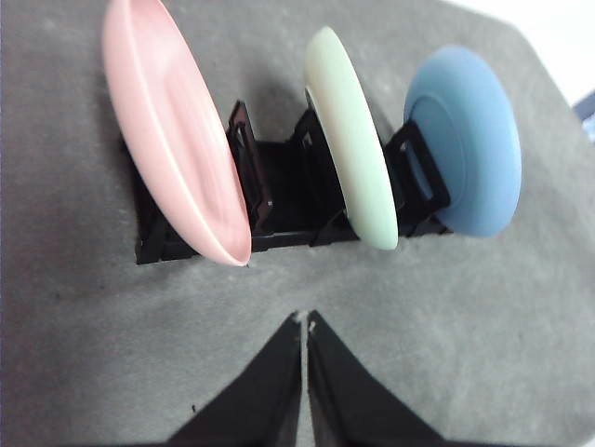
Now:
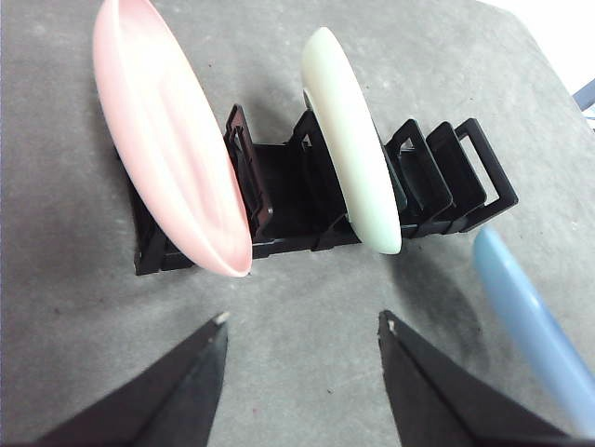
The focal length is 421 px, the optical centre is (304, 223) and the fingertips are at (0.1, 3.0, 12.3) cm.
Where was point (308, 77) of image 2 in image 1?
[310, 77]
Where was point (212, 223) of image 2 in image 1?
[213, 215]
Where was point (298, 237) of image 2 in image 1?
[297, 231]
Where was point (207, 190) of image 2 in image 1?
[209, 182]
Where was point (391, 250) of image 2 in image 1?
[390, 246]
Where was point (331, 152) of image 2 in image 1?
[332, 151]
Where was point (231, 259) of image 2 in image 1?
[232, 250]
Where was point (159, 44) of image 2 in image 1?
[167, 42]
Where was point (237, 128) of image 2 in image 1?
[239, 123]
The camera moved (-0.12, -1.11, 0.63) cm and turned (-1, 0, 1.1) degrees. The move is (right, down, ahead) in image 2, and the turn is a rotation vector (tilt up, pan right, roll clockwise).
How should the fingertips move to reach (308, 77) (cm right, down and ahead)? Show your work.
Same point in image 1: (310, 77)
Lens distortion: small
Corrected for the turn = (310, 77) rotated by (1, 0, -1.1) degrees = (307, 69)
Parallax in y = 69 − 77 = -8 px, too small to triangulate
Estimated depth ≈ 31.1 cm
Right of the camera = (x − centre x) × depth ÷ focal length = (308 − 304) × 31.1 ÷ 421 = 0.3 cm
Down from the camera = (y − centre y) × depth ÷ focal length = (77 − 223) × 31.1 ÷ 421 = -10.8 cm
From the fingertips = (right, down, depth) − fingertips = (0.3, -10.8, 31.1) − (0.1, 3.0, 12.3) = (0.2, -13.8, 18.8) cm
Is that point where the fingertips would close? no
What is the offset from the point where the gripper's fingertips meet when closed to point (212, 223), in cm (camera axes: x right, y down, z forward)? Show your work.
Same point in image 1: (213, 215)
Lens distortion: small
Corrected for the turn = (213, 215) rotated by (1, 0, -1.1) degrees = (213, 209)
Parallax in y = 209 − 223 = -14 px
Pixels from centre = 209 − 223 = -14 px
Depth = (focal length × move down − pixels from centre × move ahead) ÷ parallax = (421 × (-1.11) − (-14) × 0.63) ÷ (-14) = (-467.31 − (-8.82)) ÷ (-14) = -458.49 ÷ (-14) = 32.7 cm
Right of the camera = (x − centre x) × depth ÷ focal length = (212 − 304) × 32.7 ÷ 421 = -7.1 cm
Down from the camera = (y − centre y) × depth ÷ focal length = (223 − 223) × 32.7 ÷ 421 = 0.0 cm
From the fingertips = (right, down, depth) − fingertips = (-7.1, 0.0, 32.7) − (0.1, 3.0, 12.3) = (-7.2, -3.0, 20.4) cm
Is that point where the fingertips would close? no
